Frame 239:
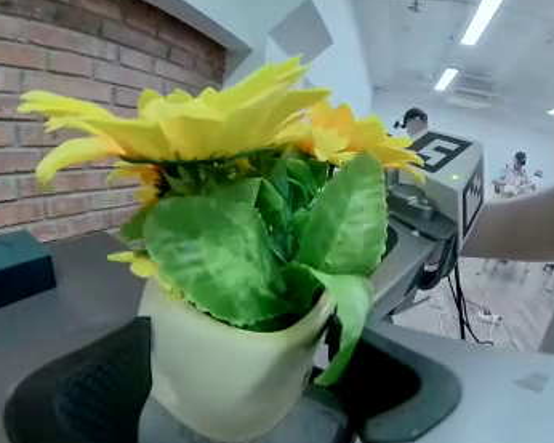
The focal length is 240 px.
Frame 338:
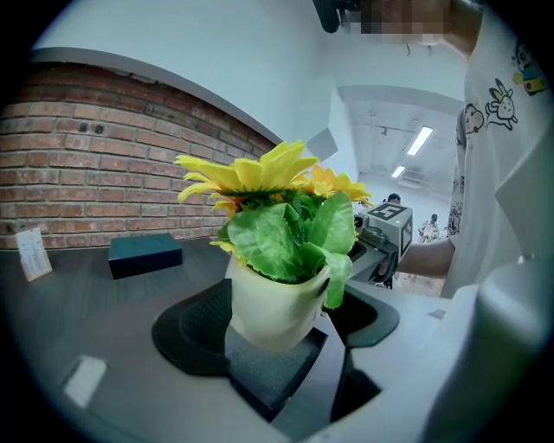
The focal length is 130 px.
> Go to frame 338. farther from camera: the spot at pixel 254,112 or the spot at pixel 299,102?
The spot at pixel 299,102.
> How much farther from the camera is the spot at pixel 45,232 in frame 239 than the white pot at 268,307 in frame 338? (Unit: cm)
35.5 centimetres.
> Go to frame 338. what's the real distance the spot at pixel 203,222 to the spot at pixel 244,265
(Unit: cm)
68.0 centimetres.
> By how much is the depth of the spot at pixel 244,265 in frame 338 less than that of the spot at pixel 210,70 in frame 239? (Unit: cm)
72.4 centimetres.
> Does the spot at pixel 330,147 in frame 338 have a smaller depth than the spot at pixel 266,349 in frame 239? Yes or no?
No.
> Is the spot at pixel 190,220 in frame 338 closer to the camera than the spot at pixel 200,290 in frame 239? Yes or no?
No.
